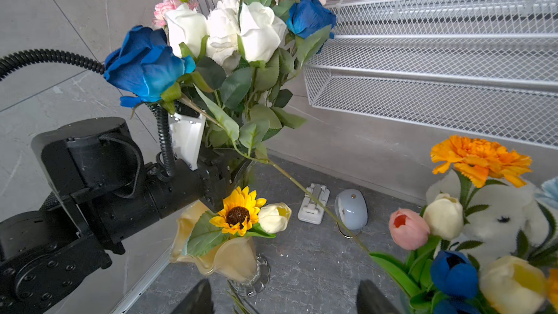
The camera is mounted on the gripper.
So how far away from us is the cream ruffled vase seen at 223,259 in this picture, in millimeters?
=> 337 millimeters
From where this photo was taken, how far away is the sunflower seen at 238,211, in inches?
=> 12.6 inches
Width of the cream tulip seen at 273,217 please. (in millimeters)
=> 38 millimeters
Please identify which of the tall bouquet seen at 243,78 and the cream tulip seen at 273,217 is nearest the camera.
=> the tall bouquet
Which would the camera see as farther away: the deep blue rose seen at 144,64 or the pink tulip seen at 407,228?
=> the pink tulip
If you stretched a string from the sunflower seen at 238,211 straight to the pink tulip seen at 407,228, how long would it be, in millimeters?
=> 216 millimeters
